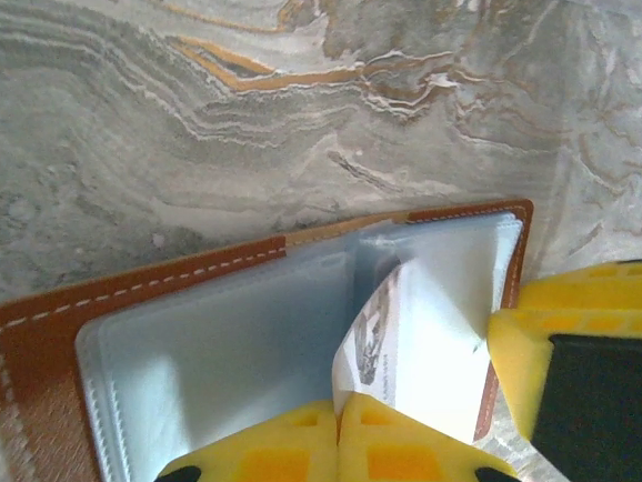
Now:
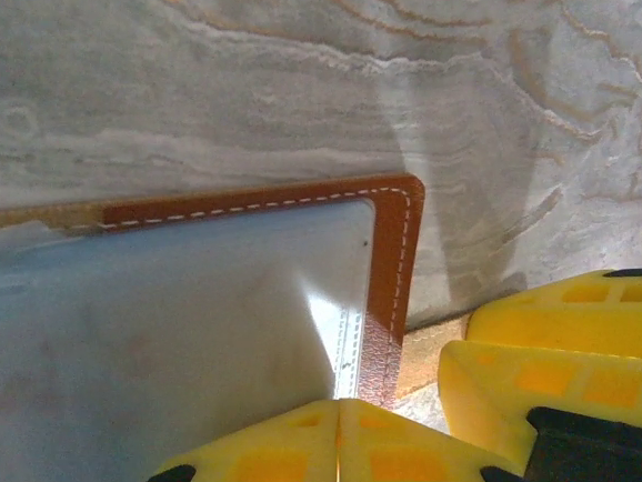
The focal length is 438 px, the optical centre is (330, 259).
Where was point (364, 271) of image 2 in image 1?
[509, 259]
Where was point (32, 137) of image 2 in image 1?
[404, 182]
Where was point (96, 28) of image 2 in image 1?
[434, 138]
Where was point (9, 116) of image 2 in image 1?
[400, 173]
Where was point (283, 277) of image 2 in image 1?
[482, 255]
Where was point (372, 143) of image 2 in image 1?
[515, 191]
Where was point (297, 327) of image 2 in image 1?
[482, 284]
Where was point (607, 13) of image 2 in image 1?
[627, 123]
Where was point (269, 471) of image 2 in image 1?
on the gripper
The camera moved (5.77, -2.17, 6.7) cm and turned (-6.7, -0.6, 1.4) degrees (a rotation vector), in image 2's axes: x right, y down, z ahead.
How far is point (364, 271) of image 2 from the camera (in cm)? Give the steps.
In image 1: (509, 259)
Lens distortion: small
Without the rotation = (509, 259) rotated by (6.7, 0.6, -1.4) degrees = (515, 203)
Parallax in x = 515 - 364 = 151 px
Pixels from centre = 515 - 330 = 185 px
Depth = (focal length * move right - pixels from centre * move ahead) / parallax = (438 * 5.77 - 185 * 6.7) / 151 = (2527.26 - 1239.5) / 151 = 1287.76 / 151 = 8.5 cm
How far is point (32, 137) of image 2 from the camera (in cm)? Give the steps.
In image 1: (404, 182)
Lens distortion: small
Without the rotation = (404, 182) rotated by (6.7, 0.6, -1.4) degrees = (408, 126)
Parallax in x = 408 - 32 = 376 px
Pixels from centre = 408 - 330 = 78 px
Depth = (focal length * move right - pixels from centre * move ahead) / parallax = (438 * 5.77 - 78 * 6.7) / 376 = (2527.26 - 522.6) / 376 = 2004.66 / 376 = 5.3 cm
